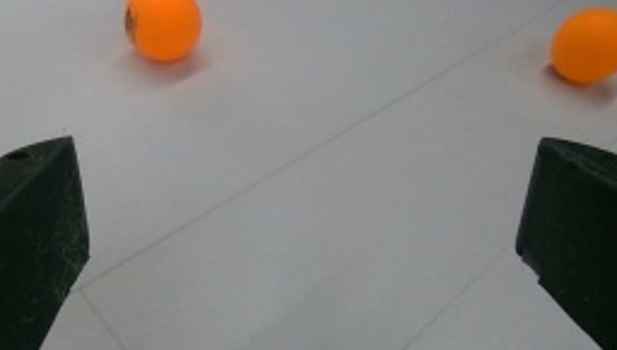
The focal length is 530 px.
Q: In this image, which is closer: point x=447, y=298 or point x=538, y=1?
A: It looks like point x=447, y=298 is nearer.
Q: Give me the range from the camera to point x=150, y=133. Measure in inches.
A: Roughly 9.5 inches.
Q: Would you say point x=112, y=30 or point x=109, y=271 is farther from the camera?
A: Point x=112, y=30 is the more distant one.
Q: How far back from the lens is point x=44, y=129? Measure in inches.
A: Its depth is about 9.1 inches.
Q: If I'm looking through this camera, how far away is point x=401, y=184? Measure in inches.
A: Roughly 9.5 inches from the viewpoint.
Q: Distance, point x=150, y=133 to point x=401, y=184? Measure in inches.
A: The distance is about 4.6 inches.
